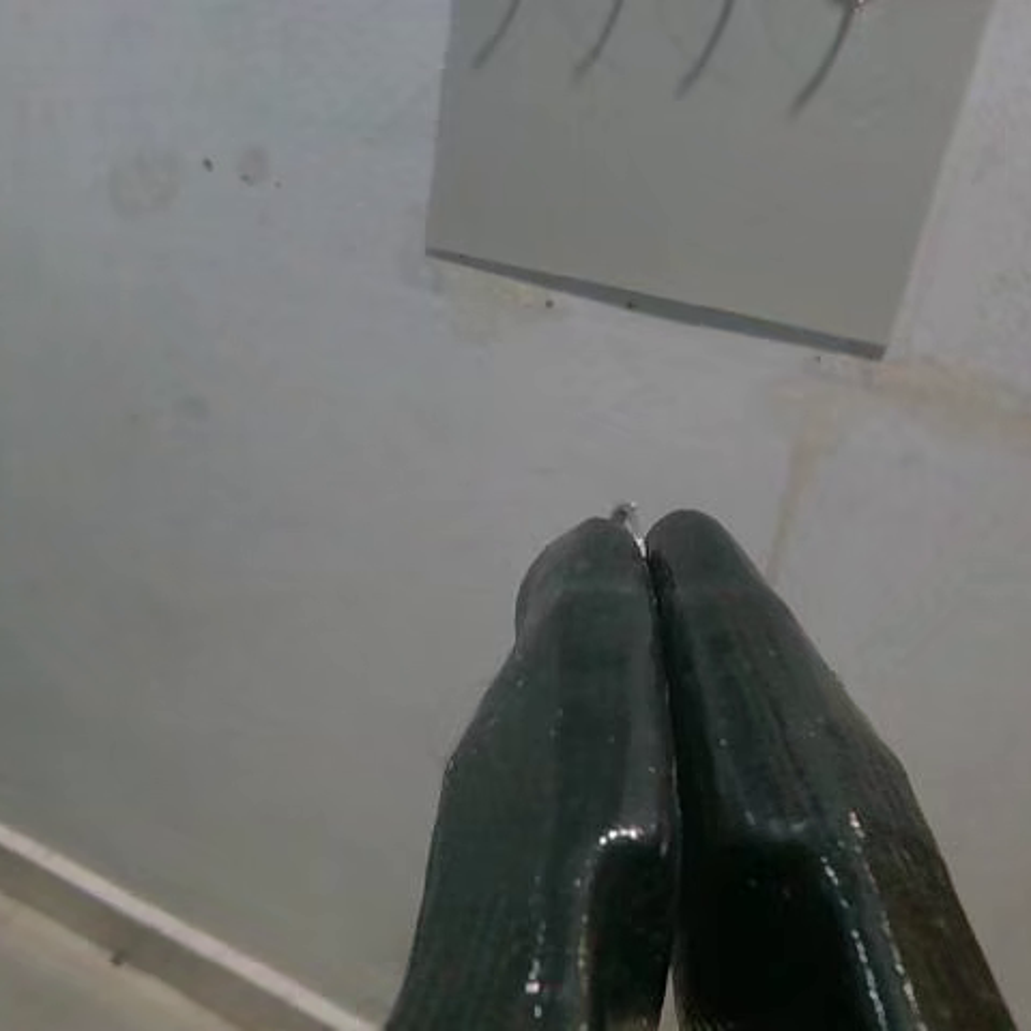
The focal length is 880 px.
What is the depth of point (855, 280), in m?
0.474
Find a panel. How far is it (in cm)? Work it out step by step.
Position in the image: (703, 162)
Edges: (439, 114), (937, 180)
Size in pixels = sqrt((937 - 439)**2 + (180 - 114)**2) = 502 px
Physical size ~ 29.2 cm
Distance from the camera = focal length * physical size / size in pixels = 880 * 29.2 / 502 = 51.2 cm
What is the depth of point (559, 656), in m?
0.067
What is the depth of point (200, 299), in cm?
65.5
